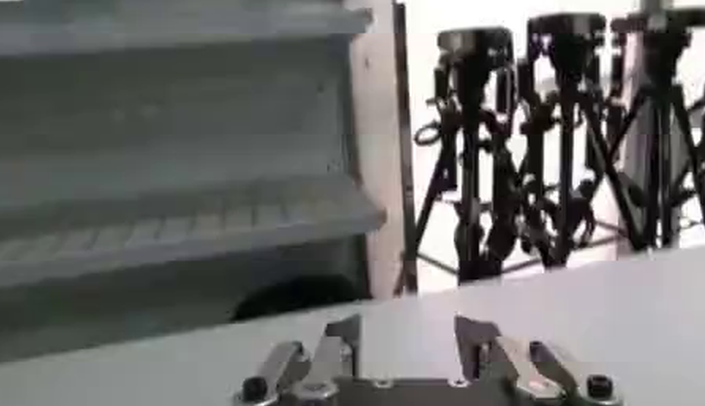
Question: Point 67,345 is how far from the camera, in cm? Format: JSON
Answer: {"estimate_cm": 125.6}

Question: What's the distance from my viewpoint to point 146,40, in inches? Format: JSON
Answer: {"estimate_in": 33.2}

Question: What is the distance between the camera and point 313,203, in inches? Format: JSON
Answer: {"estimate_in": 42.4}

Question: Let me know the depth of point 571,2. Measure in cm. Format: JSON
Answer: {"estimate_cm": 162.3}

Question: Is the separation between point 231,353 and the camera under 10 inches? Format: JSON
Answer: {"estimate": false}

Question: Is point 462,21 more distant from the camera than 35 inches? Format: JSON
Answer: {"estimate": true}

